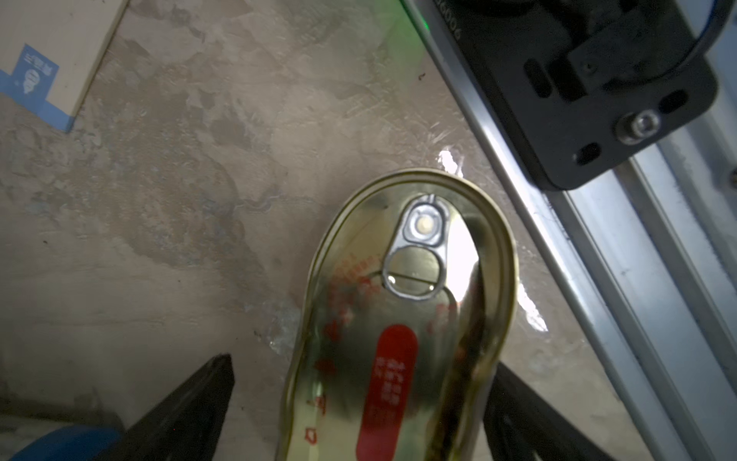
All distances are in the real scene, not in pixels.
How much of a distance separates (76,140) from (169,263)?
2.87 inches

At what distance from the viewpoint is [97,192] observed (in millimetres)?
128

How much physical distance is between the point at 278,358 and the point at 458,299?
3.66 inches

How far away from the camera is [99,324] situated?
131mm

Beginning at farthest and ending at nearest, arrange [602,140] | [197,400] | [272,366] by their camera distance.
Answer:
[272,366]
[602,140]
[197,400]

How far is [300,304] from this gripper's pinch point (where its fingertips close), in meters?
0.043

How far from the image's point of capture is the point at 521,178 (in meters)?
0.115

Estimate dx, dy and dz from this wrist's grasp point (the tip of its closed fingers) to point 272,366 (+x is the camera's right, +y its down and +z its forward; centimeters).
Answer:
(-4.3, 1.5, 3.2)

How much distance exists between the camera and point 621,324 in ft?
0.384

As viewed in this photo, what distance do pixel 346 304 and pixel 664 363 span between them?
0.149 meters

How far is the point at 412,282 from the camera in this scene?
0.081 meters

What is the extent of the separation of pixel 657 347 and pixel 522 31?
14.3 cm

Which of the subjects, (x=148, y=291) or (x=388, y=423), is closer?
(x=388, y=423)

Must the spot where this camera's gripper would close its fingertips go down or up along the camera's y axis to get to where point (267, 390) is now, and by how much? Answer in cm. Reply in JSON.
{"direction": "down", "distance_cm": 2.7}

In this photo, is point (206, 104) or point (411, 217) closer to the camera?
point (411, 217)

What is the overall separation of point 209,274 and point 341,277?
0.081m

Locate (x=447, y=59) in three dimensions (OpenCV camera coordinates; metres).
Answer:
(0.039, -0.068, 0.114)

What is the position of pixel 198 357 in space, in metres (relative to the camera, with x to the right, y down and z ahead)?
(-0.080, 0.062, 0.129)

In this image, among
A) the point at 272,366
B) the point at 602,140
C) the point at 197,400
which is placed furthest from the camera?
the point at 272,366

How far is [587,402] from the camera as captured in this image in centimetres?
12.0

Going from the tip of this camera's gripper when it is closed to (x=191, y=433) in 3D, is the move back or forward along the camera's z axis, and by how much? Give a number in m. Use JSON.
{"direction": "back", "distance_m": 0.021}

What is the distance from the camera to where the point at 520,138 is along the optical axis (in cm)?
10.9

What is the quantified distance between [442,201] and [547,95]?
73 mm

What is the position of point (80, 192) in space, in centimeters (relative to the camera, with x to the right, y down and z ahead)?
(-13.9, -1.5, 12.8)

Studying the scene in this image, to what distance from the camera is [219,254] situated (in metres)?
0.126

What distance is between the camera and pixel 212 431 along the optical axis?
83 mm

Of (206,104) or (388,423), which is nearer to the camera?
(388,423)
